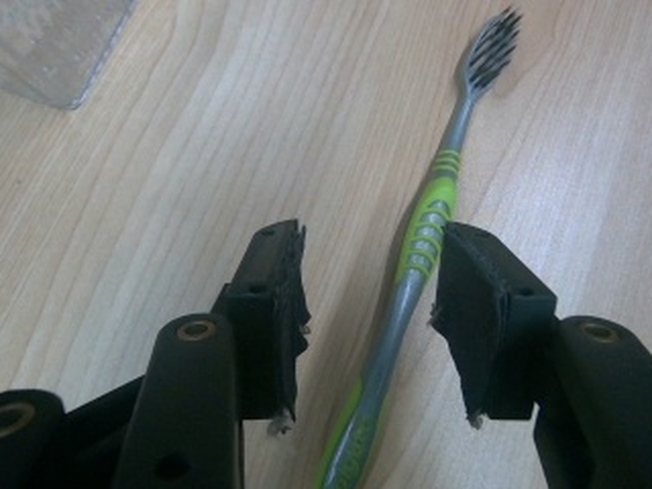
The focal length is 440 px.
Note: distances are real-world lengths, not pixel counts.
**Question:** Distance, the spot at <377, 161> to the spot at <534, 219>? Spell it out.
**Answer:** Six centimetres.

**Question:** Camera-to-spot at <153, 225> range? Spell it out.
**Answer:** Sixteen centimetres.

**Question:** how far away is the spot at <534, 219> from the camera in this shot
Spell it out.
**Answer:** Fifteen centimetres.

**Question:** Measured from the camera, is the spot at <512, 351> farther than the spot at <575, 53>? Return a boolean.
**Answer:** False

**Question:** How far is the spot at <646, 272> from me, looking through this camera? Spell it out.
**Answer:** Fifteen centimetres.

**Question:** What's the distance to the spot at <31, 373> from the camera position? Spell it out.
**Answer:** Fifteen centimetres.

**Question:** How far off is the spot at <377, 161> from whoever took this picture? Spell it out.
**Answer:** Sixteen centimetres.

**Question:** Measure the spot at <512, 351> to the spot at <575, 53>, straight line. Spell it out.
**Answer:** Fourteen centimetres.

